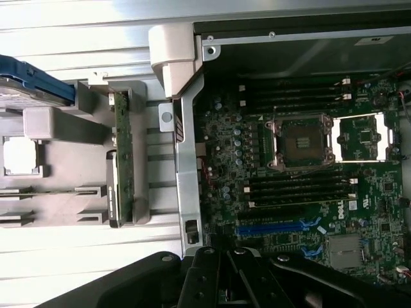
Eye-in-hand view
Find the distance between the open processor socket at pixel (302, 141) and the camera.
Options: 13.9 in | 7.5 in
13.9 in

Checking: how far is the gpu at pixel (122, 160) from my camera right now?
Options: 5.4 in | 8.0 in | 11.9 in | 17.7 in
11.9 in

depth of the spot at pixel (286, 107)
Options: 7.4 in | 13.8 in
13.8 in

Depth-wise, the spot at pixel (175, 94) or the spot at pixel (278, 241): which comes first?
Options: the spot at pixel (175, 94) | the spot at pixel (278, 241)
the spot at pixel (175, 94)

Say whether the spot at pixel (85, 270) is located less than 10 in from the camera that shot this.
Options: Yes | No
No

